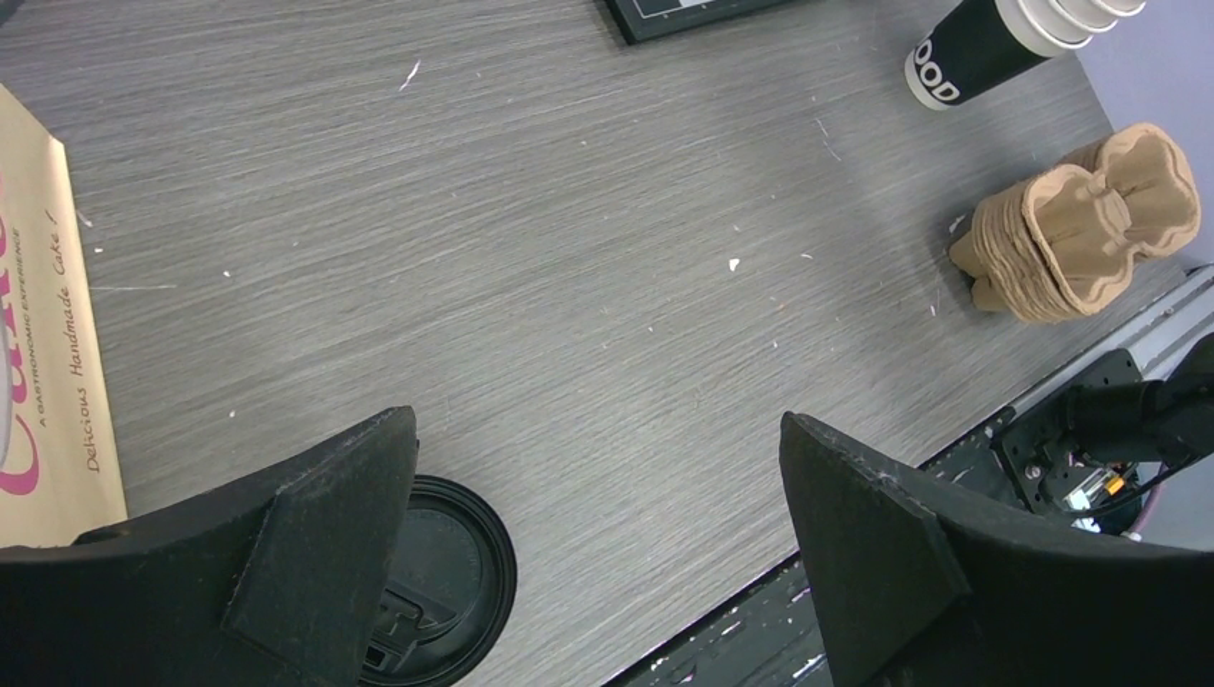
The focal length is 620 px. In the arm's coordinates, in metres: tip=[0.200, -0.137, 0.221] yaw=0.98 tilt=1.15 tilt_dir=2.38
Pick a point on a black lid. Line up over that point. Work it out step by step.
Black lid: at (453, 576)
Where the gripper would land: (466, 466)
Error right in the image ≈ -0.010 m
Error up in the image ≈ -0.052 m
Image right, in the arm's axes = (cos(yaw), sin(yaw)) = (cos(0.98), sin(0.98)) = (0.557, 0.830)
Image up, in the arm's axes = (-sin(yaw), cos(yaw)) = (-0.830, 0.557)
Move = error right × image right + error up × image up = -0.010 × (0.557, 0.830) + (-0.052) × (-0.830, 0.557) = (0.038, -0.037) m
New position = tip + move = (0.200, -0.137) + (0.038, -0.037) = (0.238, -0.174) m
Length of the move = √(0.038² + (-0.037)²) = 0.053 m
Lined up to begin with (within 0.02 m)? 0.053 ≥ 0.02, so no
